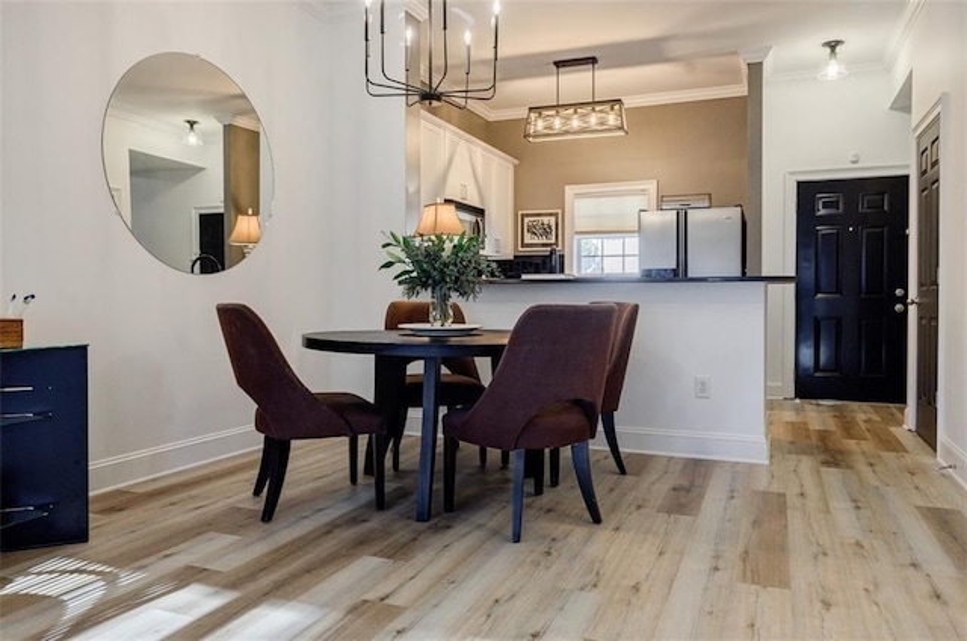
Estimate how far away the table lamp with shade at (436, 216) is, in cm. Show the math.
Endpoints: (415, 230), (464, 229)
Physical size ≈ 29.1 cm
Apparent size = √((464 - 415)² + (230 - 229)²) = 49 px
Focal length ≈ 700 px
Depth = focal length · physical size / apparent size = 700 · 29.1 / 49 = 415.7 cm
